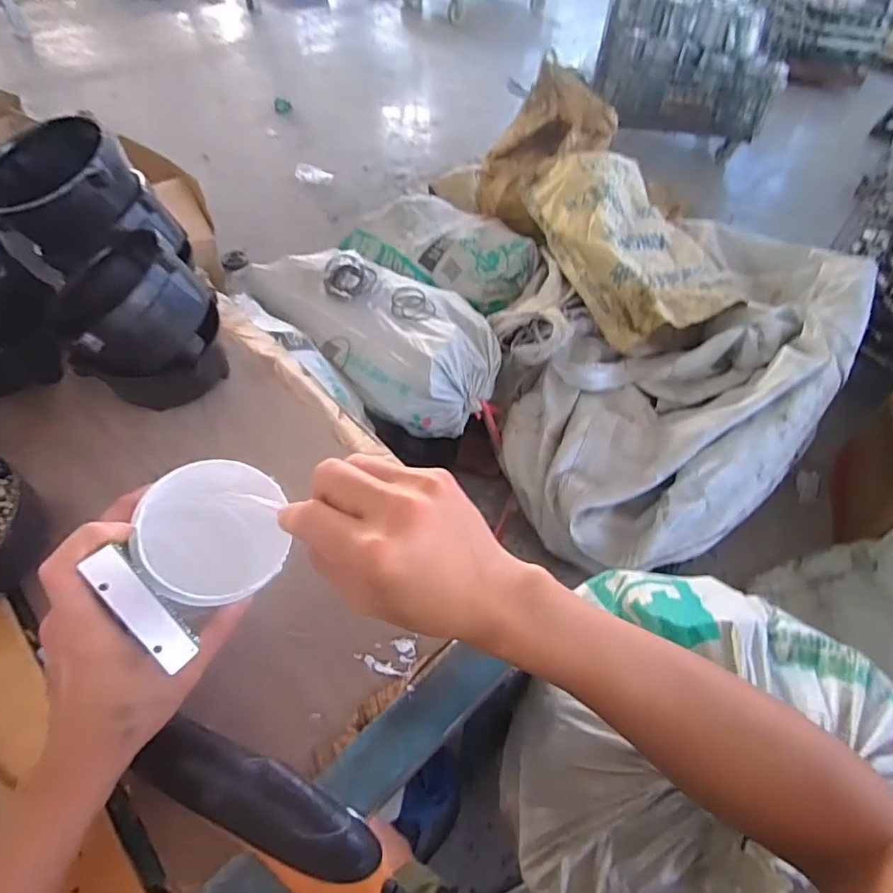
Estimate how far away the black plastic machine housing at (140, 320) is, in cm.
51.1
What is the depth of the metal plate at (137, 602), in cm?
30.7
